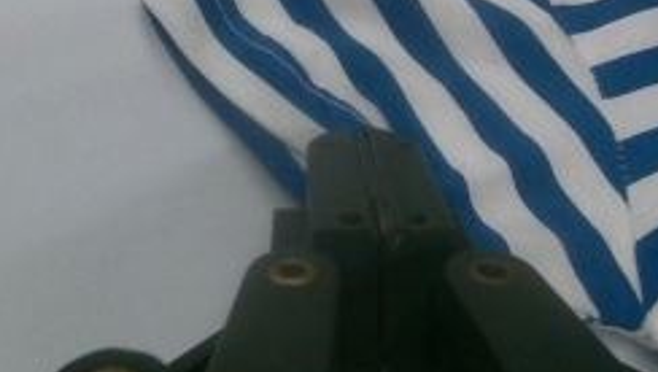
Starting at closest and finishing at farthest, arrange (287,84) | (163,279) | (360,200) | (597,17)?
(360,200), (163,279), (287,84), (597,17)

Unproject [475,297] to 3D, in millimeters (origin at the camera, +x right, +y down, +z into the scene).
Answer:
(16, 12, 67)

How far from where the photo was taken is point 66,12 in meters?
0.129

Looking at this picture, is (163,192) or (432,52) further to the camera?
(432,52)

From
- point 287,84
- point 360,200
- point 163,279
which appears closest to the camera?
point 360,200

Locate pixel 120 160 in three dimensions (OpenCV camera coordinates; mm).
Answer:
(-42, -5, 115)

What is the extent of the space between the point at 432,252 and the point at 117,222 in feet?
0.204

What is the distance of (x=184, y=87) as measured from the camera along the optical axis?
12.4 centimetres

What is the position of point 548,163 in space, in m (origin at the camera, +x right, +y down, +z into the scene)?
(0.047, -0.005, 0.127)

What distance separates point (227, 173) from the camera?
117 mm

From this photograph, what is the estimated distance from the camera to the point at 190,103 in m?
0.123

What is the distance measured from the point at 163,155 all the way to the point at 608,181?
93 mm

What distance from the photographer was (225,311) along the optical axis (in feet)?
0.346

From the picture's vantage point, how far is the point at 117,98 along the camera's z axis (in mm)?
121

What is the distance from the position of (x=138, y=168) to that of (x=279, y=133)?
0.029m

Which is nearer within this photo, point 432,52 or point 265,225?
point 265,225

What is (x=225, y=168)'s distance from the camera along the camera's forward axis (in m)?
0.117

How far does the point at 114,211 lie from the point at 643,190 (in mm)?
109

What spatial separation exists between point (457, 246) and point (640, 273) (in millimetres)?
61

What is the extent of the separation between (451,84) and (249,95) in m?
0.046

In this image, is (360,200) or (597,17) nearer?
(360,200)

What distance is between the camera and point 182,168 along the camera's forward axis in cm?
11.6

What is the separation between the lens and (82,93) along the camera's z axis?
12.0 cm
